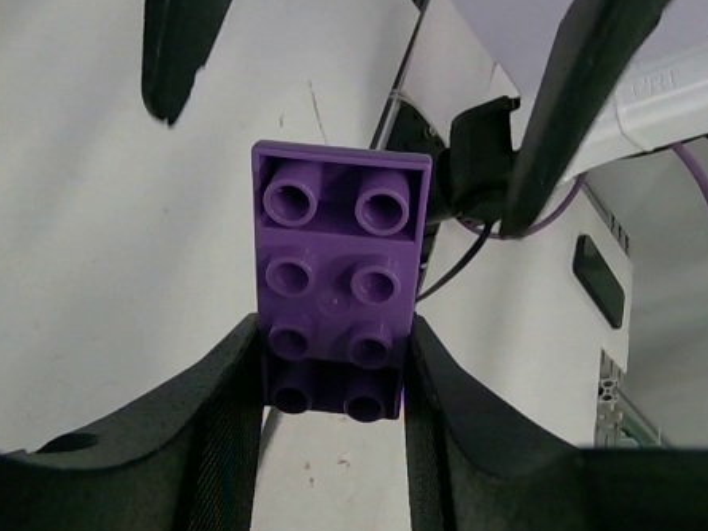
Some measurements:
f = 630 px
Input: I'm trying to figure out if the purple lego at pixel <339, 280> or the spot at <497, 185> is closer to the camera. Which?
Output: The purple lego at pixel <339, 280>, it seems.
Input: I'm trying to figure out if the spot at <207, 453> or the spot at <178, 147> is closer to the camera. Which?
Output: The spot at <207, 453>, it seems.
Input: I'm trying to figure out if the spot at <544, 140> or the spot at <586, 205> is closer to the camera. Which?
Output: The spot at <544, 140>, it seems.
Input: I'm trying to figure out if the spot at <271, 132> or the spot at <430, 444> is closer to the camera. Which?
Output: The spot at <430, 444>, it seems.
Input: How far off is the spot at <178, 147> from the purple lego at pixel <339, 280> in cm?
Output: approx 34.0cm
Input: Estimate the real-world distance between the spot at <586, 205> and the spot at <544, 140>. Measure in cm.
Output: 90.7cm
